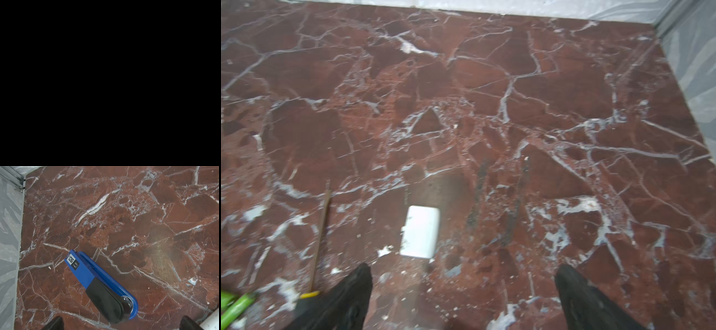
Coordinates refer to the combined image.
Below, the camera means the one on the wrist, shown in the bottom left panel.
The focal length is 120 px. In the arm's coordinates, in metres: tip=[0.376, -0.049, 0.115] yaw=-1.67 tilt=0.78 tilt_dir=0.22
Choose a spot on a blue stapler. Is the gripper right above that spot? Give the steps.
Blue stapler: pixel (99, 285)
Going straight down, the gripper lands at: (140, 306)
Offset right in the picture ~ -0.046 m
Offset up in the picture ~ 0.030 m
Picture right, in the arm's axes = (cos(yaw), sin(yaw)) = (cos(-1.67), sin(-1.67)) = (-0.099, -0.995)
Picture up, in the arm's axes = (-sin(yaw), cos(yaw)) = (0.995, -0.099)
Move = offset right * picture right + offset up * picture up = -0.046 * (-0.099, -0.995) + 0.030 * (0.995, -0.099) = (0.034, 0.043) m
New position = tip + move = (0.376, -0.049) + (0.034, 0.043) = (0.410, -0.006) m
Distance to move = sqrt(0.034**2 + 0.043**2) = 0.055 m
Lined up (within 0.02 m)? 0.055 >= 0.02, so no
